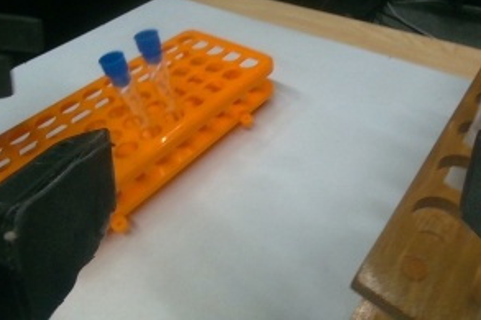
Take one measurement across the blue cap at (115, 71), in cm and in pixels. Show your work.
Actual size ≈ 2.3 cm
Edge pixels: (109, 52), (120, 86)
Apparent size = √((120 − 109)² + (86 − 52)²) = 36 px
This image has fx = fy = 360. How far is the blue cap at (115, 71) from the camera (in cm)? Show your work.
Distance from the camera = focal length × actual size / apparent size = 360 × 2.3 / 36 = 23.0 cm
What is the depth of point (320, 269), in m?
0.224
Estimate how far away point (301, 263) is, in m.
0.229
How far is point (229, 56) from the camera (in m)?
0.406
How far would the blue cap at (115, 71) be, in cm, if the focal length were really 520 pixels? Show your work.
Distance from the camera = focal length × actual size / apparent size = 520 × 2.3 / 36 = 33.2 cm
